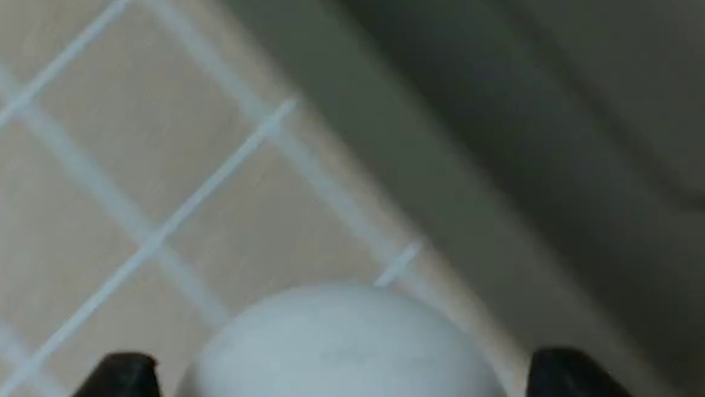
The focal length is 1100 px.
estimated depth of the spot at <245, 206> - 274 millimetres
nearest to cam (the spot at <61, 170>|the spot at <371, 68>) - The spot at <371, 68>
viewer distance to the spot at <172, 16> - 273 millimetres
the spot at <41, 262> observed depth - 267 millimetres
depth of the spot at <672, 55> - 289 millimetres
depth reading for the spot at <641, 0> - 288 millimetres
